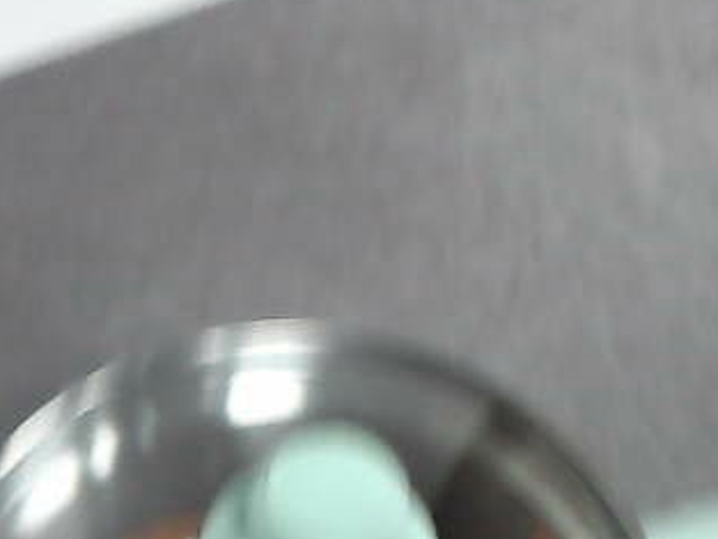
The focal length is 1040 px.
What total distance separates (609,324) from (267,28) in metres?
0.299

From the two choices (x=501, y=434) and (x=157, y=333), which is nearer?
(x=501, y=434)

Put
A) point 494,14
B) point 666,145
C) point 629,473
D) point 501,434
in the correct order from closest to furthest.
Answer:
point 501,434 → point 629,473 → point 666,145 → point 494,14

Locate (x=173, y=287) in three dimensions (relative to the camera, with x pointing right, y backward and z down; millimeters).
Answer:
(-86, -487, 9)

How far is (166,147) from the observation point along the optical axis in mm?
563

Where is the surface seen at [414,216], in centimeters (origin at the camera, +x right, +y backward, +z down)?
(2.9, -54.2, -2.7)

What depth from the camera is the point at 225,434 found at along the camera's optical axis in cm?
26.9

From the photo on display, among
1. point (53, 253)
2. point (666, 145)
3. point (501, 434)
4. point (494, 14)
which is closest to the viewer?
point (501, 434)

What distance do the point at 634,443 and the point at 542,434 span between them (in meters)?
0.199

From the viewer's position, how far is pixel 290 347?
0.274 meters

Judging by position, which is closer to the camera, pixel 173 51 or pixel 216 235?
pixel 216 235

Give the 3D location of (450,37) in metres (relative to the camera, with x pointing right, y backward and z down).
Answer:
(0.059, -0.677, -0.148)

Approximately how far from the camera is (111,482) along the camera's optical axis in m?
0.253

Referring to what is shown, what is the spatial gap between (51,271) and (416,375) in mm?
266

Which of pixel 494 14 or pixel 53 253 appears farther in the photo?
pixel 494 14

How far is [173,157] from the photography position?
1.832 ft

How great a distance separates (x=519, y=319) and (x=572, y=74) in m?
0.230

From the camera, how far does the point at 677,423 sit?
457 millimetres

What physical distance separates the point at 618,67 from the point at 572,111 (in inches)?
2.58

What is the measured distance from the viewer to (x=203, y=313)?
18.76 inches

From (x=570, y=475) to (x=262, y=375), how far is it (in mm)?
82

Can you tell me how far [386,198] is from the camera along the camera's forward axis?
0.551 meters

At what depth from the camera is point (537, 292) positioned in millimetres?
510
